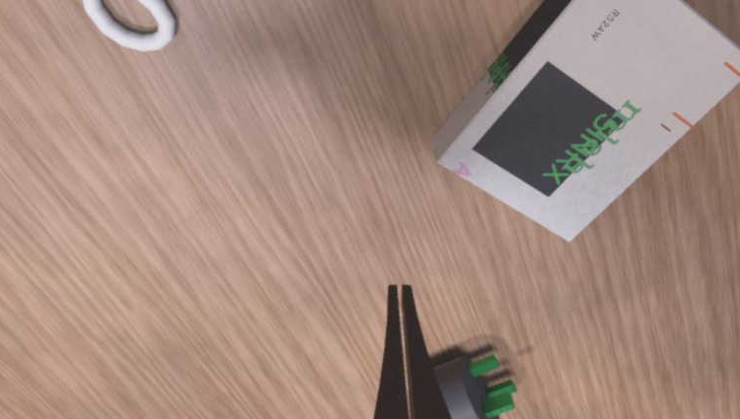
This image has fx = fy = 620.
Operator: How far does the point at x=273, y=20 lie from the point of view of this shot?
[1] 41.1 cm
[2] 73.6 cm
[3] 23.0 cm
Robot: 3
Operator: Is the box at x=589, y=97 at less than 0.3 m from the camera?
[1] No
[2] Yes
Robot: 2
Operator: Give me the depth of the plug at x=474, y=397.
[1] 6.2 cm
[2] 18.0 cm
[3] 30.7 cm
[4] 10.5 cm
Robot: 3
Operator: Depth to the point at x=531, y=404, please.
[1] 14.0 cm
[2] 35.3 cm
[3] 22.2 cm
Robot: 2
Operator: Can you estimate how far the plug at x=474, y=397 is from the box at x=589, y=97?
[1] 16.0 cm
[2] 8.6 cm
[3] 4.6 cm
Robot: 1
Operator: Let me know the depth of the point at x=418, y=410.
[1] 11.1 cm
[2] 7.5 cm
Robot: 1
